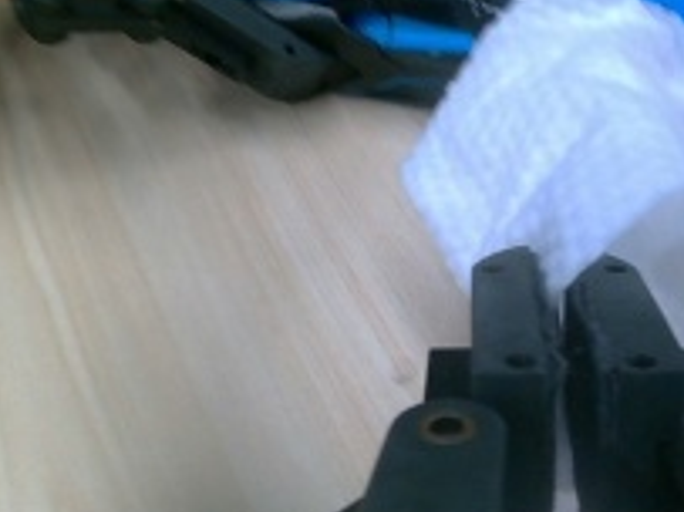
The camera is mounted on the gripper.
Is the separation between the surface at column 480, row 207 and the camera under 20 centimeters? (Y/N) Y
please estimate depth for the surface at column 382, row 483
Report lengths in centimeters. 6.3 centimeters, roughly.
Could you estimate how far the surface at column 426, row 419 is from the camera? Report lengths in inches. Close to 2.8 inches.
